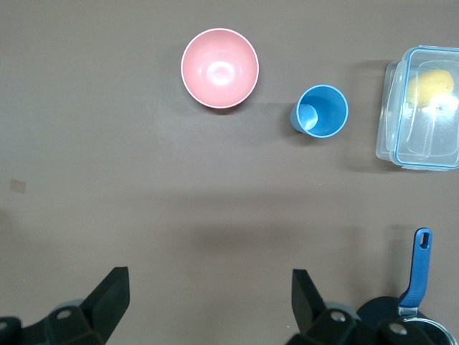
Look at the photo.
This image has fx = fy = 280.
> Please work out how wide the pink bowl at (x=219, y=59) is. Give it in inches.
5.4
